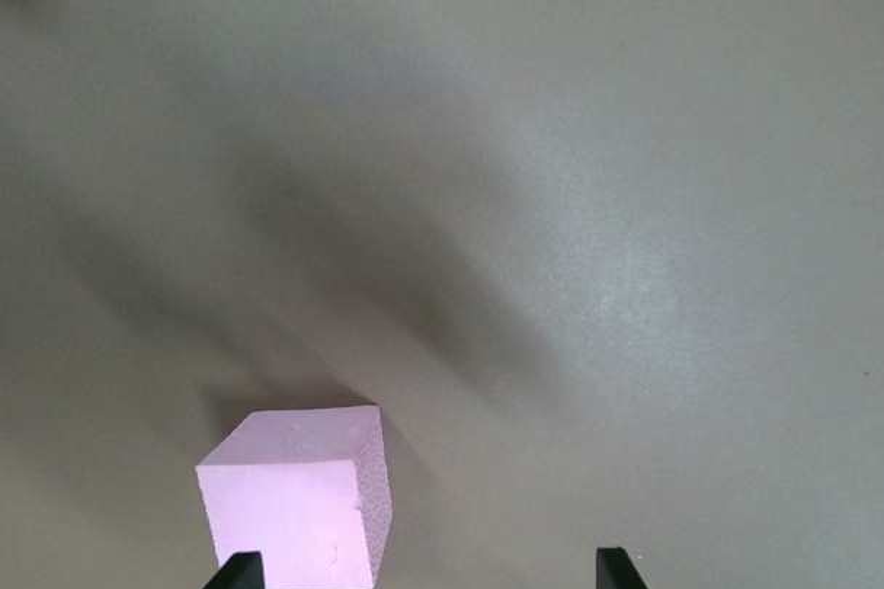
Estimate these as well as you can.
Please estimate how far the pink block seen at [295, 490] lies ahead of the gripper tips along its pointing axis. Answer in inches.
approximately 2.2 in

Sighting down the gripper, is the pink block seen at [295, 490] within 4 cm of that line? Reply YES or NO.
NO

